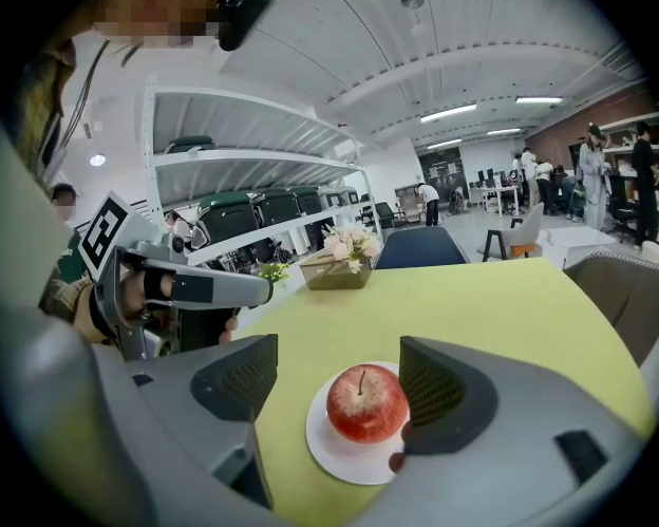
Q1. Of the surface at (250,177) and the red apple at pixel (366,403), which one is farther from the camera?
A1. The farther one is the surface at (250,177).

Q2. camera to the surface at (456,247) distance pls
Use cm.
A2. I'd say 57 cm.

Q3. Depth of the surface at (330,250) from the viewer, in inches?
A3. The surface at (330,250) sits about 16 in away.

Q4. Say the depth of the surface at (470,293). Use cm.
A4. That's 27 cm.

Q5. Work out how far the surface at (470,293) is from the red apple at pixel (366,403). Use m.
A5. 0.32 m

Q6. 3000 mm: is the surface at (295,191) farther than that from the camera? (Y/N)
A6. N

